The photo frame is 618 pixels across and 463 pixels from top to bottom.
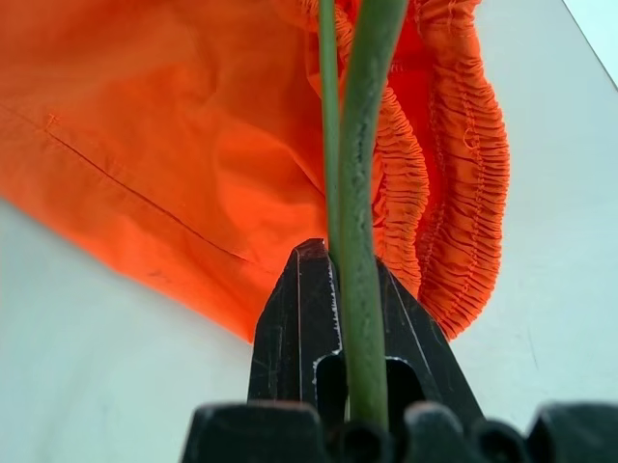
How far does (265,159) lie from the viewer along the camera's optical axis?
6.19 inches

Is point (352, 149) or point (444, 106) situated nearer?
point (352, 149)

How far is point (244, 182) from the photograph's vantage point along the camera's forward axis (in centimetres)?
15.6

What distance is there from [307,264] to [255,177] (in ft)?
0.29

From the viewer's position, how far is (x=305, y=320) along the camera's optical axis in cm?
6.5

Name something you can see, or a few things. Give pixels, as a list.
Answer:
- wire (362,193)

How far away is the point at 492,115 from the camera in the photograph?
0.12 meters

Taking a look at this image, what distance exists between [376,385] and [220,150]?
123 mm

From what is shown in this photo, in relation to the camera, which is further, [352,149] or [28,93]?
[28,93]

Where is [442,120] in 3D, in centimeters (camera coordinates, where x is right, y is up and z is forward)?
(4.4, 3.6, 12.1)

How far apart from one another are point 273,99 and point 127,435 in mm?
158

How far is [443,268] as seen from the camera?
123 mm

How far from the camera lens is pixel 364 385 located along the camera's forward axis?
58 mm

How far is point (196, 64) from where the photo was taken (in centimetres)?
15.9

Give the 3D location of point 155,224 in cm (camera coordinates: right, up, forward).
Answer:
(-6.1, 0.3, 15.8)

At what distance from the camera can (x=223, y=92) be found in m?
0.16

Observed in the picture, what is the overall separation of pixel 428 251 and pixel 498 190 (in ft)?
0.10
